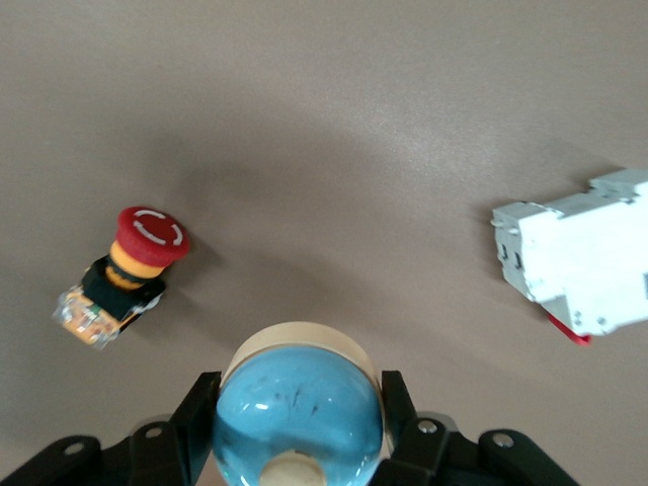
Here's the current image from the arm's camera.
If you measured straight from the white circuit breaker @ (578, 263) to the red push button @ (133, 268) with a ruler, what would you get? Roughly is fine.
22 cm

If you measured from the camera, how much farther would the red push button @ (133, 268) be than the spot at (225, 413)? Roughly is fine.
7 cm

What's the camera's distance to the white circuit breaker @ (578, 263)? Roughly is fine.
18 cm

